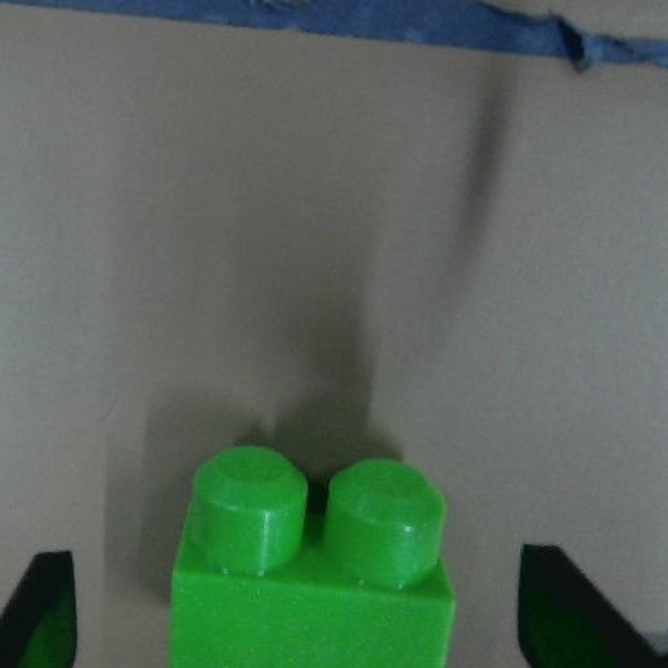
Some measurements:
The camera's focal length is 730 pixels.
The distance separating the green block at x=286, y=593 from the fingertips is 6 millimeters.
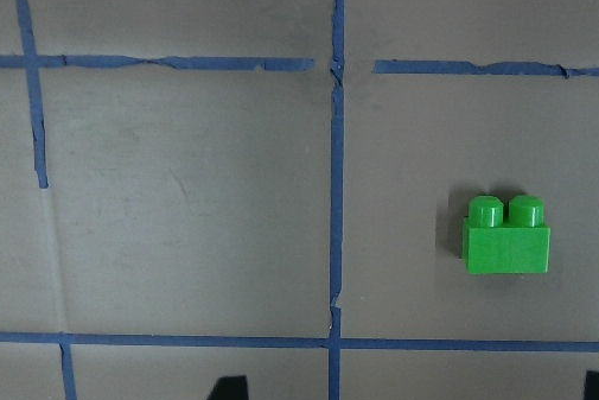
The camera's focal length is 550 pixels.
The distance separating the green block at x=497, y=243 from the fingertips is 281 millimeters.
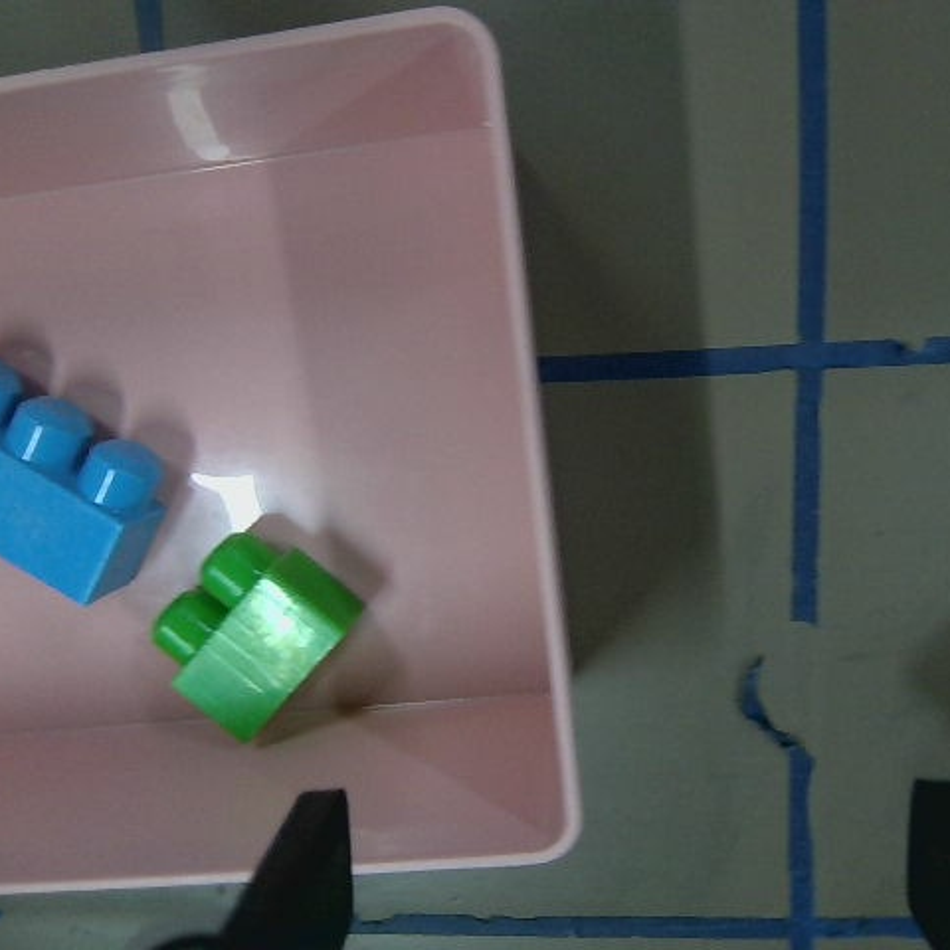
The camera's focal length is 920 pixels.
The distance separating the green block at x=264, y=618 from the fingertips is 221 millimeters.
